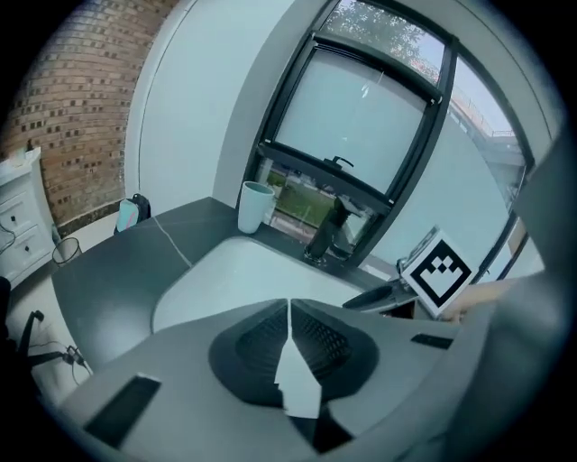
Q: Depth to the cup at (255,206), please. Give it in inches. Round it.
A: 15
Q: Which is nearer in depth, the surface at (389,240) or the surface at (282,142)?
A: surface at (282,142)
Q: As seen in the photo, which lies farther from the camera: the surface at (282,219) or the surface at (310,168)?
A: surface at (282,219)
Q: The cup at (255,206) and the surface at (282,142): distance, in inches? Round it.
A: 35
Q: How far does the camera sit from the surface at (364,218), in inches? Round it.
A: 43
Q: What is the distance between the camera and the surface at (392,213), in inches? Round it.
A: 36
